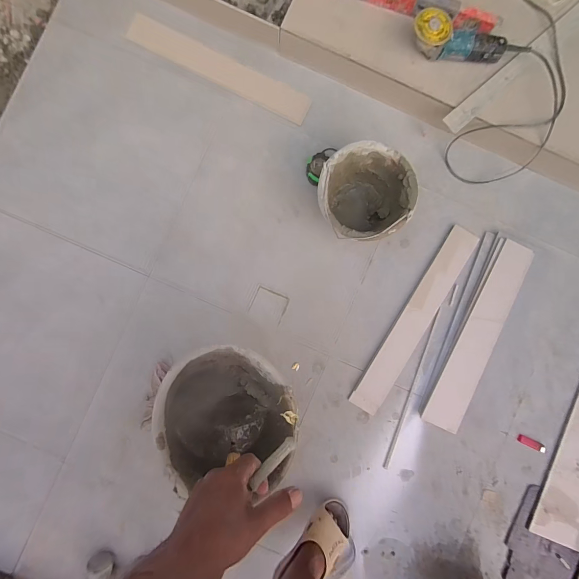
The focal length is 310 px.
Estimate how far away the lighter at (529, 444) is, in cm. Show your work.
Edges: (516, 437), (545, 450)
Actual size ≈ 10.0 cm
Size in the image = √((545 − 516)² + (450 − 437)²) = 32 px
Distance from the camera = focal length × actual size / size in the image = 310 × 10.0 / 32 = 96.9 cm
